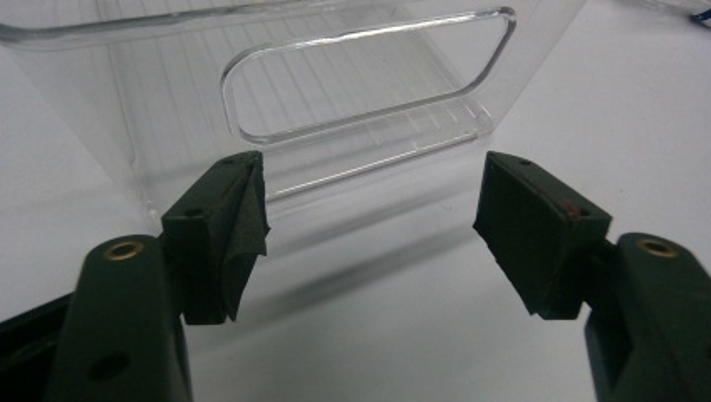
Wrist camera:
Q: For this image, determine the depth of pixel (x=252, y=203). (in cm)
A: ~9.0cm
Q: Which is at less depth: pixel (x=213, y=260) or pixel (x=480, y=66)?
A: pixel (x=213, y=260)
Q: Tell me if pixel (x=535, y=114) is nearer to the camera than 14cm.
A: no
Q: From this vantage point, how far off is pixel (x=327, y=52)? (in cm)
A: ~18.1cm
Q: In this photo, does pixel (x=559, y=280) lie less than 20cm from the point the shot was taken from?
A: yes
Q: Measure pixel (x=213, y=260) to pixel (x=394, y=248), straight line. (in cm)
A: ~7.8cm
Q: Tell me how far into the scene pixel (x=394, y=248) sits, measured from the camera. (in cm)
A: ~13.6cm
